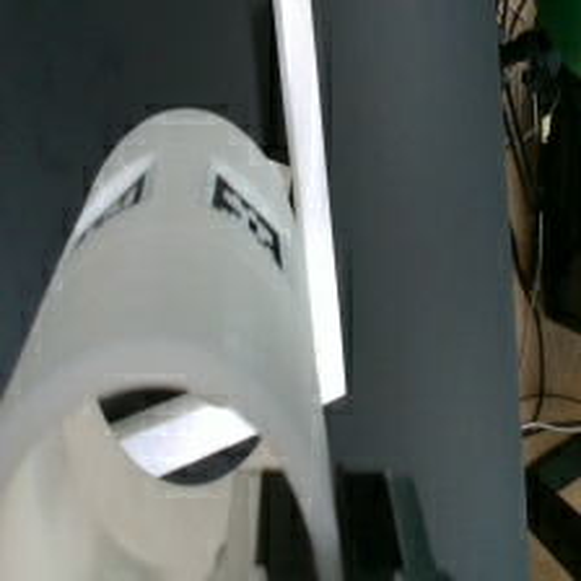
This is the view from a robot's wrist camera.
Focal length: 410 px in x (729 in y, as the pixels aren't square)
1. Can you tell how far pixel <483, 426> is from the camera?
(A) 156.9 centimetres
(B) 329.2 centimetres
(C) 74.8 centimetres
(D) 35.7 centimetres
D
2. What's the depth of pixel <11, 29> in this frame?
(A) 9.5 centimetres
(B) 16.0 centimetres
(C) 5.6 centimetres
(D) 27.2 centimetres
D
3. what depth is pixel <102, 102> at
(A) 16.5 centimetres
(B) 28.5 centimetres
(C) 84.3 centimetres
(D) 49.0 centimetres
B
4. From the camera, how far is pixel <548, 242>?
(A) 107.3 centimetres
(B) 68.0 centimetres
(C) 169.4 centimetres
A
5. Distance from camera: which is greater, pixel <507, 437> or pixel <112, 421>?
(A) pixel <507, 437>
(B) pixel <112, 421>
A
